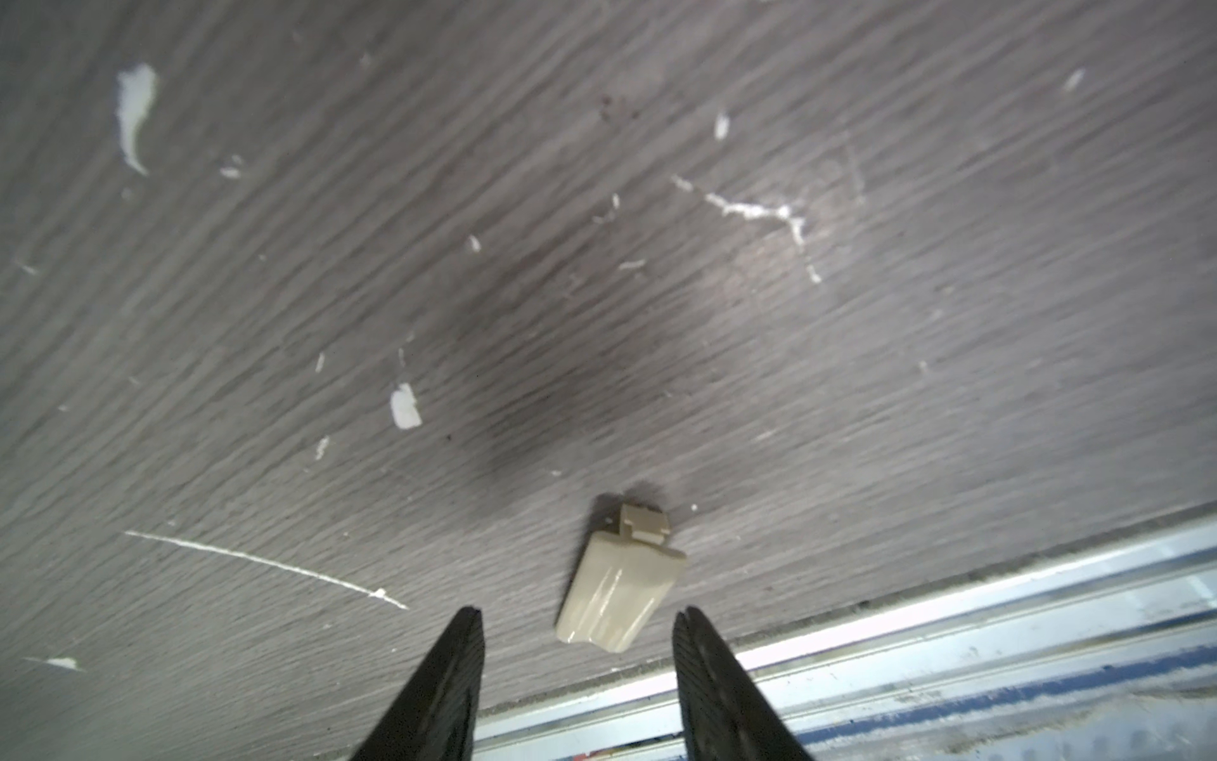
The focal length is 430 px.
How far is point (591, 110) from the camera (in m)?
0.065
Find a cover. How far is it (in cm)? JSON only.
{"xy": [618, 587], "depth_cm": 11.0}
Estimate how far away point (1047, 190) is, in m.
0.068
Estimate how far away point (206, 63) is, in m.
0.063
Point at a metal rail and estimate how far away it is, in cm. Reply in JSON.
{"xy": [923, 626], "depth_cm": 13.0}
